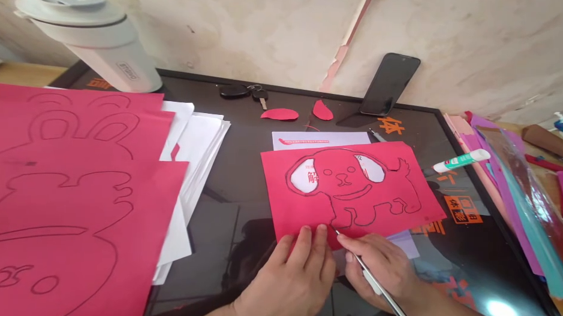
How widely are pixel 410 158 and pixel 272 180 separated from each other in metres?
0.278

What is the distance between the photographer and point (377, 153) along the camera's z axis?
341 mm

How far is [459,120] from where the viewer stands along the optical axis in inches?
17.27

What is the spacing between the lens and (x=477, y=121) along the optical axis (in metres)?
0.441

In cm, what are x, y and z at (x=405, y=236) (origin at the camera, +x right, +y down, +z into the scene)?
(19.3, 16.3, 26.8)

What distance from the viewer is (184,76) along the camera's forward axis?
42.5cm

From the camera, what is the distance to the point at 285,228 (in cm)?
26.9

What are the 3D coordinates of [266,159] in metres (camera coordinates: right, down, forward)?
(-0.022, 0.003, 0.322)

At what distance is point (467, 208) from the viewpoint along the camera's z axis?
305mm

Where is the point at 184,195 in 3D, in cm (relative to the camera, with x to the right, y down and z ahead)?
(-12.8, 6.7, 29.0)

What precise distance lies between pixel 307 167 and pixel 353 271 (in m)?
0.190

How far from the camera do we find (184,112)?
354mm

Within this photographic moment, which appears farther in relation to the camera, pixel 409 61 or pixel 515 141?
pixel 515 141

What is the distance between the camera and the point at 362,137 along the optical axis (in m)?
0.365

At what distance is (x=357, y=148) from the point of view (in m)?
0.344

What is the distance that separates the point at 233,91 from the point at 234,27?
13.5cm

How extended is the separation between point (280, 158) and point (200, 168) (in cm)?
12.0

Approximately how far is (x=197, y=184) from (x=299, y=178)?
147mm

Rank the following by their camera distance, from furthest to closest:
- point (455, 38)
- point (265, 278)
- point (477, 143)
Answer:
point (477, 143)
point (455, 38)
point (265, 278)

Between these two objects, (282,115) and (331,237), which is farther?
(282,115)

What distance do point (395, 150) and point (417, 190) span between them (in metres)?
0.110

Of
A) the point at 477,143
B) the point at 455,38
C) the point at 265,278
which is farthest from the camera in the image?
the point at 477,143

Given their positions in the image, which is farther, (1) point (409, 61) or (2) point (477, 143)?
(2) point (477, 143)
